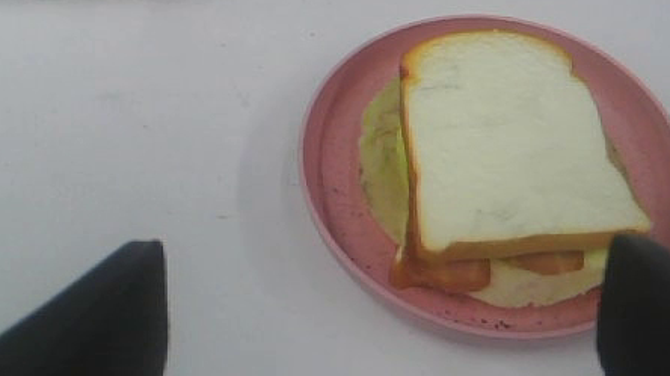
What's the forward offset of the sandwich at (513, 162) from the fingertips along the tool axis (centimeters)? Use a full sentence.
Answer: The fingertips would draw even with the sandwich at (513, 162) after a forward move of 23.6 centimeters.
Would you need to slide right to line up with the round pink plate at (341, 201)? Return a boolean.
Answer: False
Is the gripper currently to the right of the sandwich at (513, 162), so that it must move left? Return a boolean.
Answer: False
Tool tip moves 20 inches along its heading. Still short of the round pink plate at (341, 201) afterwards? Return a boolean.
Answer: False
